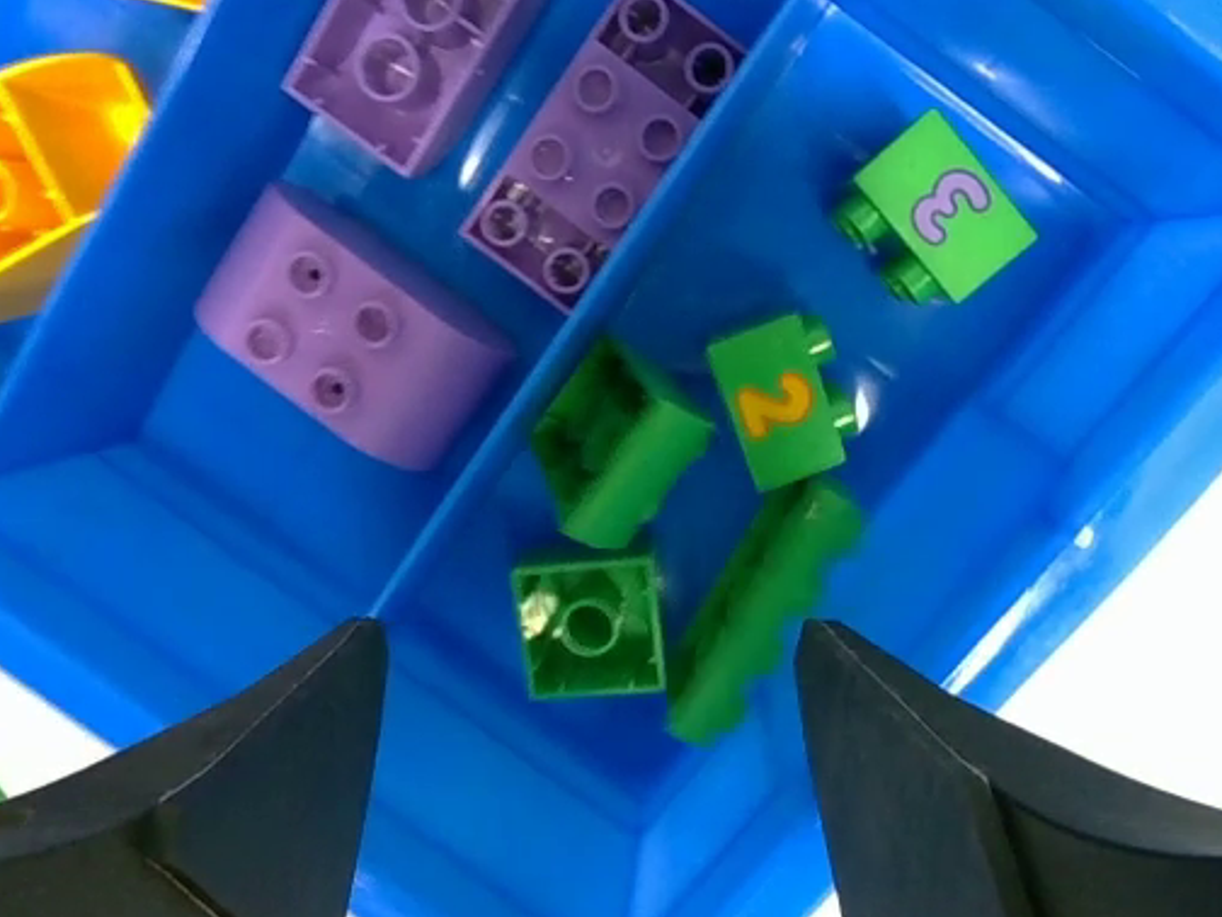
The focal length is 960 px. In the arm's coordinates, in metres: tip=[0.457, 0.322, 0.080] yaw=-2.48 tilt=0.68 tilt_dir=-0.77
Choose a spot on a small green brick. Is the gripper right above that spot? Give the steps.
Small green brick: at (619, 435)
Where the gripper would land: (623, 550)
Gap right in the image: about 0.000 m
Gap up in the image: about 0.026 m
Image right, in the arm's axes = (cos(yaw), sin(yaw)) = (cos(-2.48), sin(-2.48)) = (-0.789, -0.614)
Image up, in the arm's axes = (-sin(yaw), cos(yaw)) = (0.614, -0.789)
Move = gap right * image right + gap up * image up = 0.000 * (-0.789, -0.614) + 0.026 * (0.614, -0.789) = (0.016, -0.021) m
Goal = tip + move = (0.457, 0.322) + (0.016, -0.021) = (0.473, 0.301) m
Length of the move = sqrt(0.016^2 + (-0.021)^2) = 0.026 m
Lined up (within 0.02 m)? 0.026 >= 0.02, so no
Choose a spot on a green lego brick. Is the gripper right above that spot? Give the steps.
Green lego brick: at (769, 585)
Where the gripper would land: (623, 550)
Gap right in the image: about 0.031 m
Gap up in the image: about -0.007 m
Image right, in the arm's axes = (cos(yaw), sin(yaw)) = (cos(-2.48), sin(-2.48)) = (-0.789, -0.614)
Image up, in the arm's axes = (-sin(yaw), cos(yaw)) = (0.614, -0.789)
Move = gap right * image right + gap up * image up = 0.031 * (-0.789, -0.614) + (-0.007) * (0.614, -0.789) = (-0.029, -0.014) m
Goal = tip + move = (0.457, 0.322) + (-0.029, -0.014) = (0.428, 0.308) m
Length of the move = sqrt((-0.029)^2 + (-0.014)^2) = 0.032 m
Lined up (within 0.02 m)? 0.032 >= 0.02, so no
